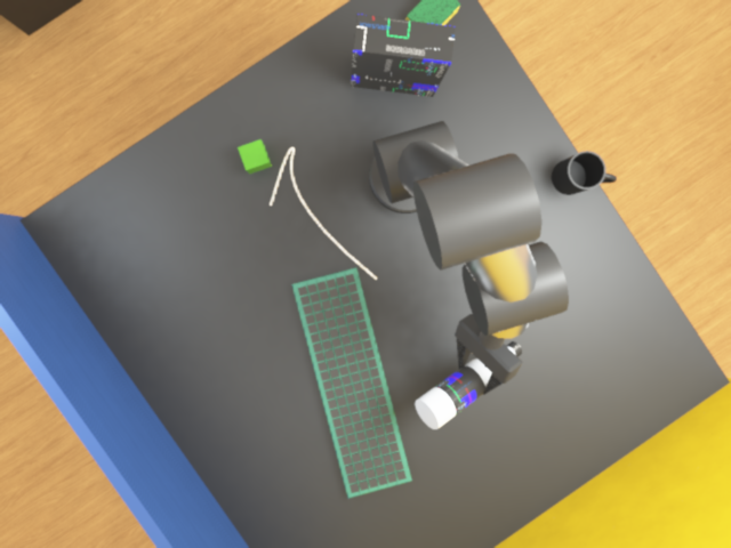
Camera-to-surface at (x=557, y=168) range? Maybe 1.167 meters.
Camera-to-mug at (x=581, y=172) range? Maybe 1.196 meters.
Camera-to-keyboard at (x=352, y=383) range? Maybe 1.174 meters.
Camera-to-block at (x=255, y=156) range? Maybe 1.129 meters.
Camera-to-surface at (x=3, y=454) range? Maybe 2.066 meters.
Camera-to-surface at (x=601, y=121) range? Maybe 2.133 meters.
Can you estimate how far the keyboard at (x=352, y=383) is from the block at (x=255, y=156)? roughly 0.472 meters
